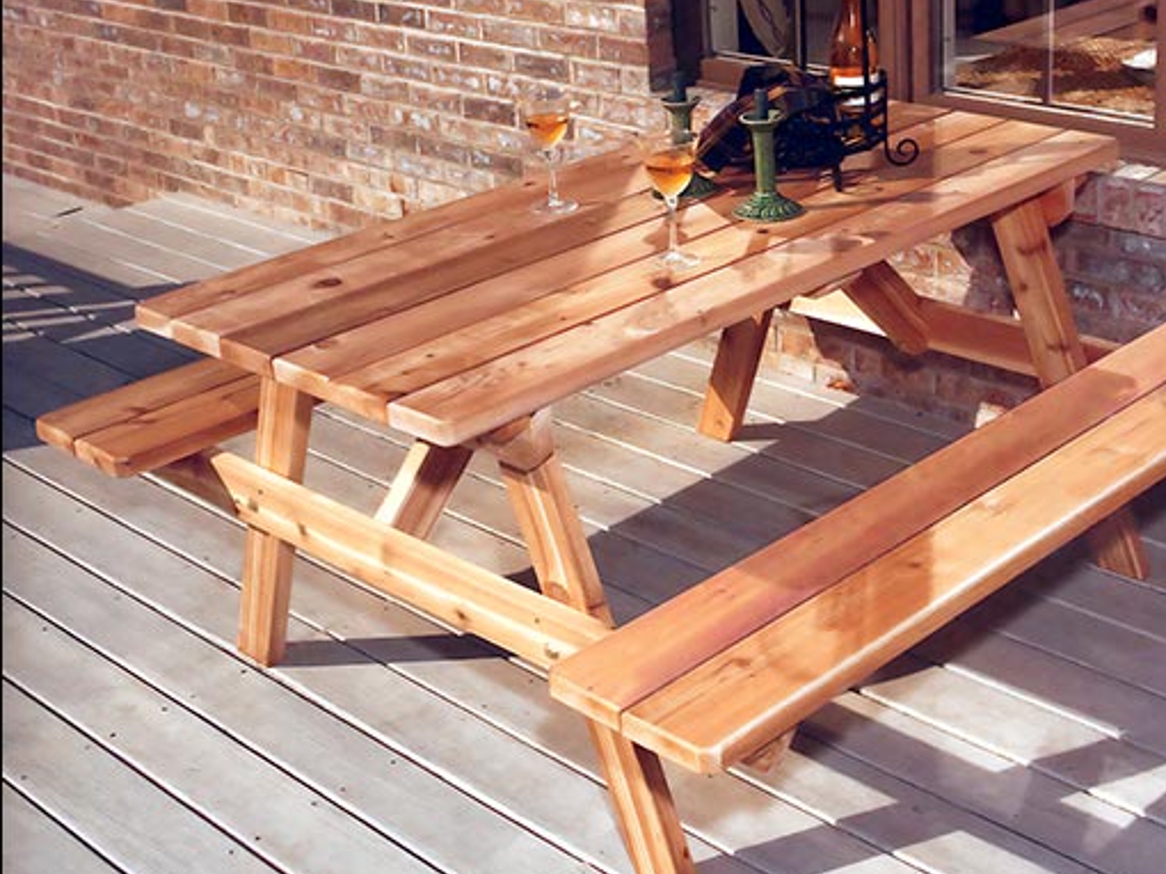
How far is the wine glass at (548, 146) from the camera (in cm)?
339.3
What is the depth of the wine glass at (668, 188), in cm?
304.7
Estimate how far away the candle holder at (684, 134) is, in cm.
349.4
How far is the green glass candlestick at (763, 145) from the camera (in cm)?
327.9
